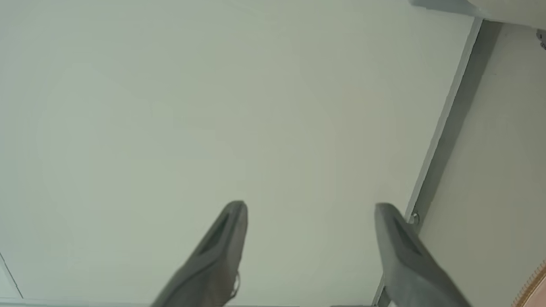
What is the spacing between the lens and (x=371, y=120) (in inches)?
30.66

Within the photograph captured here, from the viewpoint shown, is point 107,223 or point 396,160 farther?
point 107,223

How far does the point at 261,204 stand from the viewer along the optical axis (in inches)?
34.90

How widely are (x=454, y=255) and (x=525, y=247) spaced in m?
0.23

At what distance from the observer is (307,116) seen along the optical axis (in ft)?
2.55

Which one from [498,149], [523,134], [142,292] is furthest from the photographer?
[142,292]

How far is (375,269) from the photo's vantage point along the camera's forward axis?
39.37 inches

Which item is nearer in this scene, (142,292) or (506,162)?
(506,162)

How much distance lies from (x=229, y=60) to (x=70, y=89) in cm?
35.6

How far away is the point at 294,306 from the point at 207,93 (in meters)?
0.77

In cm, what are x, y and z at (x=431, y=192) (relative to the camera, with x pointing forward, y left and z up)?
(91.3, -46.9, -11.3)

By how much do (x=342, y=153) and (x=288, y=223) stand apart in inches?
10.21

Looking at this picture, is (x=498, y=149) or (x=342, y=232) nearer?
(x=498, y=149)

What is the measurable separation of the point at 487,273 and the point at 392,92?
18.08 inches

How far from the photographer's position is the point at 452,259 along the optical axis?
30.72 inches

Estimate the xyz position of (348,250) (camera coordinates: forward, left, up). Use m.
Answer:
(0.963, -0.235, -0.299)

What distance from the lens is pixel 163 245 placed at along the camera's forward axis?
0.94 meters

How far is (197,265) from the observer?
0.268ft

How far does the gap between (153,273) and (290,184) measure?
52.1 centimetres

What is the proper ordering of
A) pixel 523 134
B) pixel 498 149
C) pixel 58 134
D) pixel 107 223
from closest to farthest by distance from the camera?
pixel 523 134 < pixel 498 149 < pixel 58 134 < pixel 107 223

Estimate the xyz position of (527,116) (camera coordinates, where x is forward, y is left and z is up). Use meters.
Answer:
(0.593, -0.497, 0.073)

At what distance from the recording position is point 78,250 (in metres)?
0.95

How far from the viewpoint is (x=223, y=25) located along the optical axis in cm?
69.5
